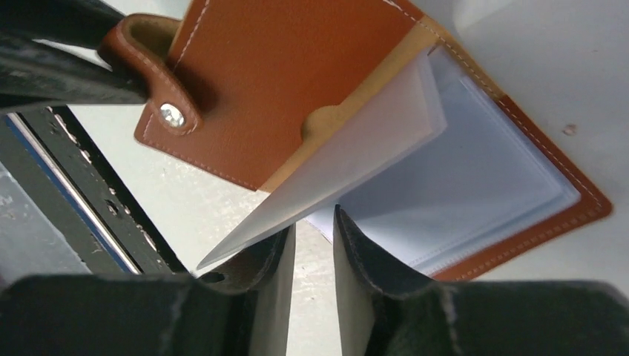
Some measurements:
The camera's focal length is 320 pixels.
Question: How much depth separates the spot at pixel (478, 24) from the spot at pixel (277, 158)? Reply in plain English.
Answer: About 3 cm.

Question: How much depth separates the spot at pixel (520, 95) from the spot at pixel (211, 145)? Reply in plain English.
Answer: About 2 cm.

Question: Tell me how far into the scene the lifted translucent sleeve at (363, 156) sits, measured from the camera. Reply in plain English.
Answer: It's roughly 9 cm from the lens.

Question: I want to know how far the spot at pixel (180, 113) is from the camera. Reply in plain English.
Answer: About 11 cm from the camera.

Question: Find the distance between the spot at pixel (515, 121) and the camera. Reply in plain English.
Answer: I'd say 11 cm.

Question: What's the camera depth reading for the spot at pixel (251, 89)? Reply in plain English.
Answer: Its depth is about 11 cm.

Question: dist the lifted translucent sleeve at (363, 156) to the spot at pixel (277, 158)? Reply in plain English.
Answer: Just about 5 cm.

